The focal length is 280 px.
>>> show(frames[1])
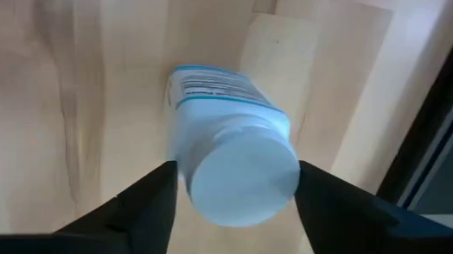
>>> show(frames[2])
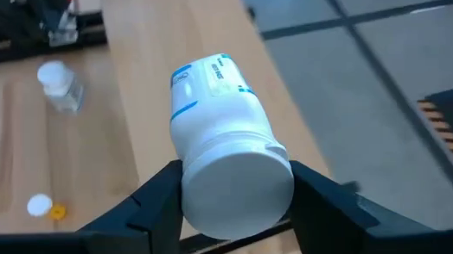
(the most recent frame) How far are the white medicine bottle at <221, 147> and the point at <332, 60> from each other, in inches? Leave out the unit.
68.9
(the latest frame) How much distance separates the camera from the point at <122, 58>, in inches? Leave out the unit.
13.7
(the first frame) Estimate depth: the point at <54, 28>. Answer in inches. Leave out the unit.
5.3
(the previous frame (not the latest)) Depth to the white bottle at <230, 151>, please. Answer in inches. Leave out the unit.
3.5
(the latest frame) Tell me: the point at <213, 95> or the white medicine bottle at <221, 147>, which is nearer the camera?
white medicine bottle at <221, 147>
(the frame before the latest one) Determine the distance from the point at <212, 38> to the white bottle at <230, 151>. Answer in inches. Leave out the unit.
3.5
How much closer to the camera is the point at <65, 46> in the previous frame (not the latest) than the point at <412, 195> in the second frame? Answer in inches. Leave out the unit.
47.5
